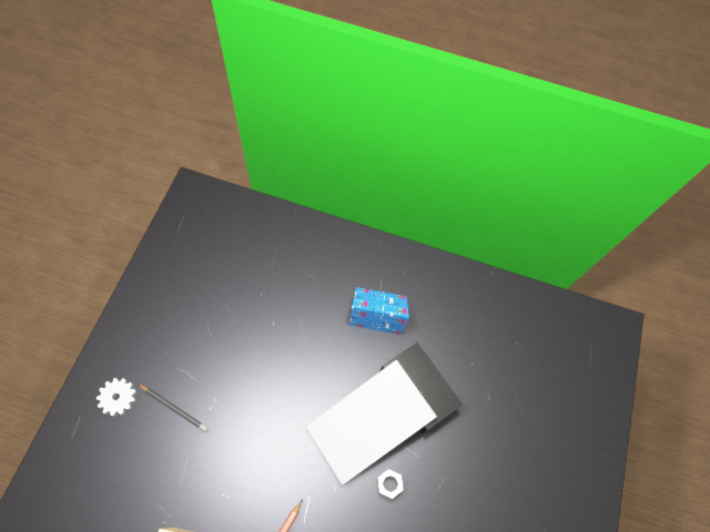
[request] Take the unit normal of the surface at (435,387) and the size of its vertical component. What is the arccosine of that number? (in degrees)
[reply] 0
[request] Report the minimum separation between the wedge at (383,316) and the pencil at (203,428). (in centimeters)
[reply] 25
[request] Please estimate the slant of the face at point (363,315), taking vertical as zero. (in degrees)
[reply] 1
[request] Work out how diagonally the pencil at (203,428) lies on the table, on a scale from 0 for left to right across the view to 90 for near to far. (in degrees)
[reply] 31
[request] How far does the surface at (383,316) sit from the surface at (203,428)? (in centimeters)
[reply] 30
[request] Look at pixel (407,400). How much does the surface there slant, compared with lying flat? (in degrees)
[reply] 19
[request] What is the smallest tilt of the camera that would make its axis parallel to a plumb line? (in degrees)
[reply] 23
